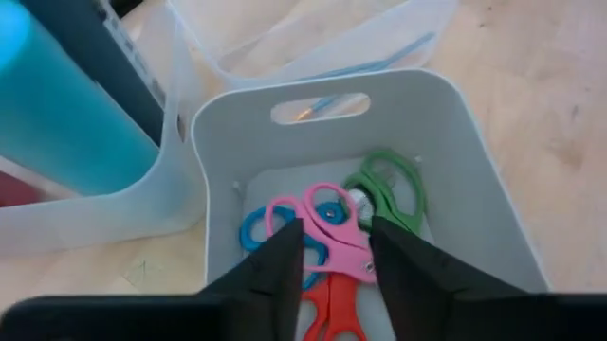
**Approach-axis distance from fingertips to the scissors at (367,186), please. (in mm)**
94

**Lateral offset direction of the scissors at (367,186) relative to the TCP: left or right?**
right

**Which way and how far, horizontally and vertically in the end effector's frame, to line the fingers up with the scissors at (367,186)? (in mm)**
right: 31, down: 23

